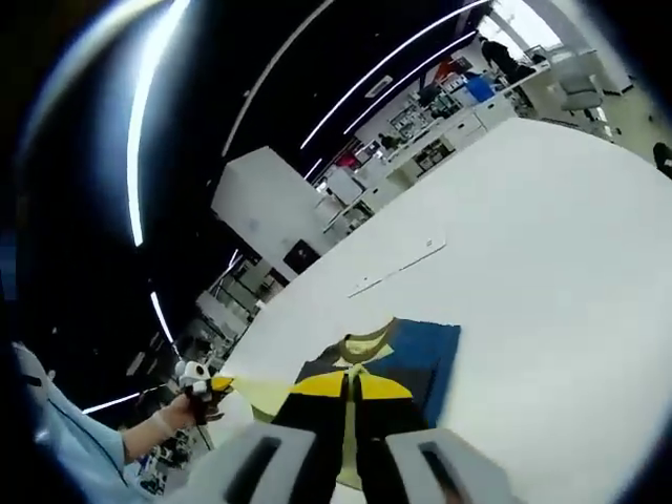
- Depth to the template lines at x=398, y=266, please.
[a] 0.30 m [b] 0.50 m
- b
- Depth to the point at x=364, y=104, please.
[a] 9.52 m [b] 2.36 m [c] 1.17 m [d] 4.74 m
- d
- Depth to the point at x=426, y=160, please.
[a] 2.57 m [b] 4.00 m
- b
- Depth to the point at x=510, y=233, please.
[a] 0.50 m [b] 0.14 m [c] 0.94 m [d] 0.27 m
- d
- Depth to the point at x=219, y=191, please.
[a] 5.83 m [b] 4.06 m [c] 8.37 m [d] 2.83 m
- d
